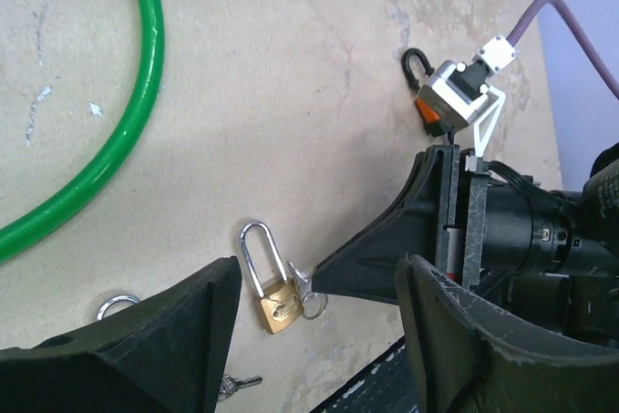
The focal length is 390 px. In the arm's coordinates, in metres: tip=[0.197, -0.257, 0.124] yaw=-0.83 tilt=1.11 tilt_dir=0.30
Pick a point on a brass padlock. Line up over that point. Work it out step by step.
Brass padlock: at (277, 298)
Spot straight below the gripper: (201, 255)
Offset right in the picture ≈ 0.049 m
Offset up in the picture ≈ -0.029 m
Picture right, in the arm's axes = (cos(yaw), sin(yaw)) = (cos(-0.83), sin(-0.83)) = (0.675, -0.738)
Picture up, in the arm's axes = (-sin(yaw), cos(yaw)) = (0.738, 0.675)
Move = offset right * picture right + offset up * picture up = 0.049 * (0.675, -0.738) + (-0.029) * (0.738, 0.675) = (0.012, -0.056) m
New position = tip + move = (0.197, -0.257) + (0.012, -0.056) = (0.209, -0.313) m
Length of the move = sqrt(0.012^2 + (-0.056)^2) = 0.057 m
Lined up to begin with (within 0.02 m)? 0.057 >= 0.02, so no
